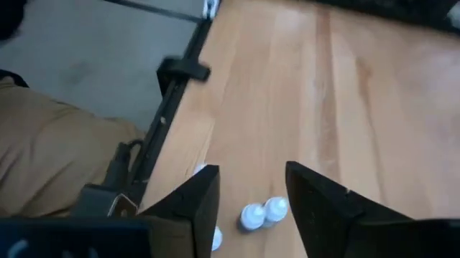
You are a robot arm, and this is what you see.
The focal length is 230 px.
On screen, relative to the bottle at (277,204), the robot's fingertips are higher.
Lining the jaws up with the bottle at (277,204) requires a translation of 2 cm right and 6 cm down.
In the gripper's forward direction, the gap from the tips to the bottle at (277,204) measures 5 cm.
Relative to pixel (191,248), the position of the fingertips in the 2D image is higher.
